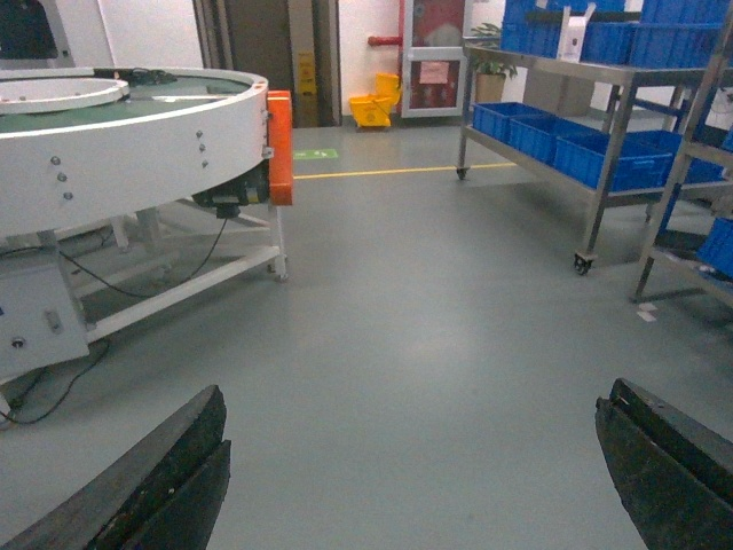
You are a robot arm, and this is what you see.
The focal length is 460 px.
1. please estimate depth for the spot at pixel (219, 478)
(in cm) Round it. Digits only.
10
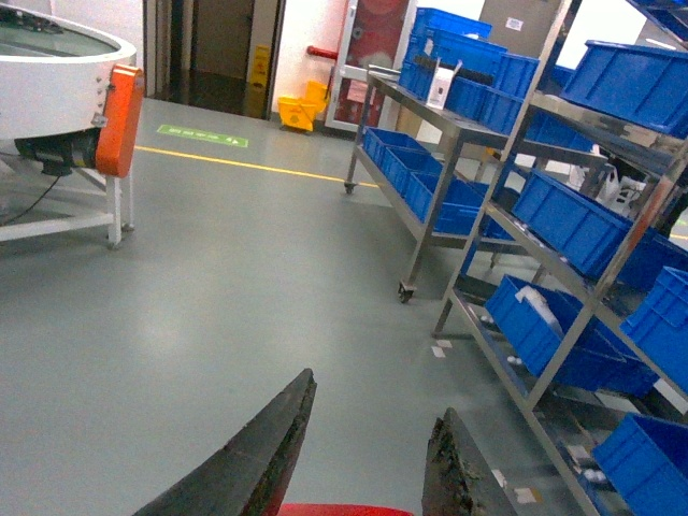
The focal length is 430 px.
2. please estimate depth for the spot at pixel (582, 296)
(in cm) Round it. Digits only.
117
